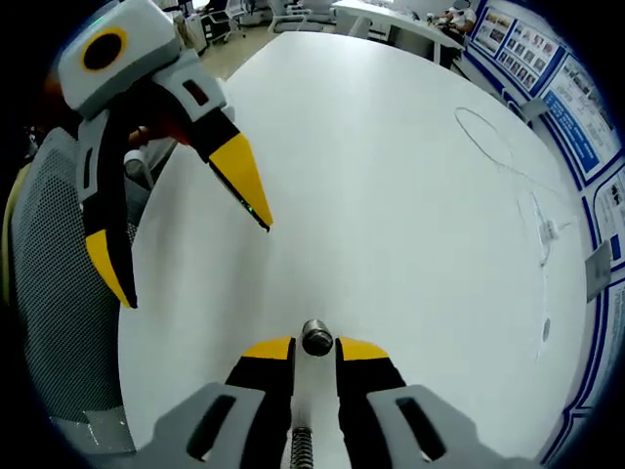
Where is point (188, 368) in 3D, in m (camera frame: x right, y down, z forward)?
(-0.109, 0.109, 0.127)

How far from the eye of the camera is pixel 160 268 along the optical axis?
0.496 ft

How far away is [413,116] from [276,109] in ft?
0.63

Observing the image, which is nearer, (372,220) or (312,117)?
(372,220)

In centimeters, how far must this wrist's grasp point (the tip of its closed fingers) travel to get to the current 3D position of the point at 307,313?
2.9

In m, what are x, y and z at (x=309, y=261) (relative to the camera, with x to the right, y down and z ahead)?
(-0.006, 0.016, 0.163)

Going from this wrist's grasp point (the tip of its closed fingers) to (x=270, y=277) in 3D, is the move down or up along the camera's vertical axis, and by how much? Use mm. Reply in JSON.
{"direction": "up", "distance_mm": 34}

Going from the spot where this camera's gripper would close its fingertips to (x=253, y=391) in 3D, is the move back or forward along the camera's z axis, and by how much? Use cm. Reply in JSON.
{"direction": "back", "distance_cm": 7.3}

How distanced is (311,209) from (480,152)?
0.30 metres

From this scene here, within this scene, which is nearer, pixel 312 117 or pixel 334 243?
pixel 334 243

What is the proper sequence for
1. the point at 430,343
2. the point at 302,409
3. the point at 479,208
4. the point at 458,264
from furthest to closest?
the point at 479,208 → the point at 458,264 → the point at 430,343 → the point at 302,409

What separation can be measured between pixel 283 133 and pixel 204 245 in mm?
143

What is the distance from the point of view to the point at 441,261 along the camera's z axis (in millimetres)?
170

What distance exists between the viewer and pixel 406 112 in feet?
0.77

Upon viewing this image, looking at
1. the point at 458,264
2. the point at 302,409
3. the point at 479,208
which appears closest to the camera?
the point at 302,409

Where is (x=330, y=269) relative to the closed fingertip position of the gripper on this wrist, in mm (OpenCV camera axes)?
(7, -40, 37)

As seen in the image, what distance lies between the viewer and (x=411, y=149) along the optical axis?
0.689 ft

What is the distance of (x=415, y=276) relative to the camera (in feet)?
0.54

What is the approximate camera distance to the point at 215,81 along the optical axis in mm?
76

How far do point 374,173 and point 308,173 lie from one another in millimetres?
67

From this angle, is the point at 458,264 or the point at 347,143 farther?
the point at 347,143

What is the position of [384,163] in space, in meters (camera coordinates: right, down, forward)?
(0.072, -0.082, 0.199)

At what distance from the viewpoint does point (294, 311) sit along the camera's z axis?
0.495 feet

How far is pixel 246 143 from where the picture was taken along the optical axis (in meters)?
0.09

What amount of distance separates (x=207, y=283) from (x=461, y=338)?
240 mm

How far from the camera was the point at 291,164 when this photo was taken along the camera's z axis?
0.624ft

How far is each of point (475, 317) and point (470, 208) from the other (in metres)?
0.12
